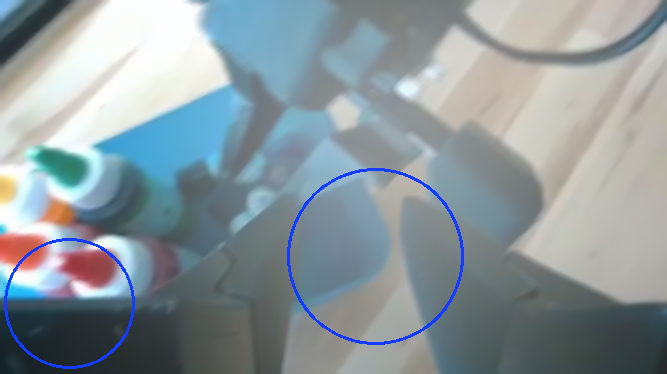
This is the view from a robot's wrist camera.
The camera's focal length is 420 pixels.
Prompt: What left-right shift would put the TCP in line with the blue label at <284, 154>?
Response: Left: 3.2 cm

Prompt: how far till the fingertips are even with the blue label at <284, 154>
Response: Approx. 14.1 cm

